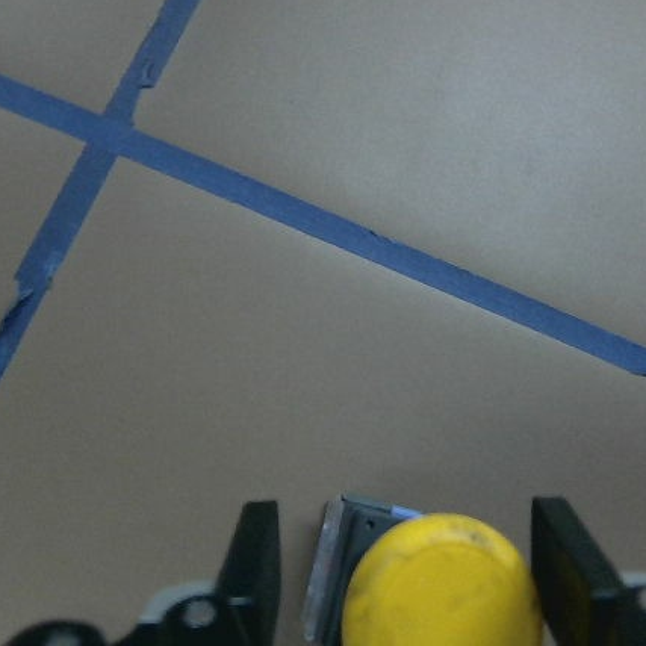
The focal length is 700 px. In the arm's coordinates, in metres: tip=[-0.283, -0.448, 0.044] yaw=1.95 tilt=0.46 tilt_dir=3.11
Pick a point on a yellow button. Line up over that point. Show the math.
Yellow button: pixel (447, 578)
Going straight down, the gripper lands at: (402, 536)
Offset right in the image ~ -0.001 m
Offset up in the image ~ -0.006 m
Image right, in the arm's axes = (cos(yaw), sin(yaw)) = (cos(1.95), sin(1.95)) = (-0.370, 0.929)
Image up, in the arm's axes = (-sin(yaw), cos(yaw)) = (-0.929, -0.370)
Move = offset right * image right + offset up * image up = -0.001 * (-0.370, 0.929) + (-0.006) * (-0.929, -0.370) = (0.006, 0.001) m
Target = tip + move = (-0.283, -0.448) + (0.006, 0.001) = (-0.277, -0.447) m
Distance to move = sqrt(0.006**2 + 0.001**2) = 0.006 m
Lined up already (within 0.02 m)? 0.006 < 0.02, so yes
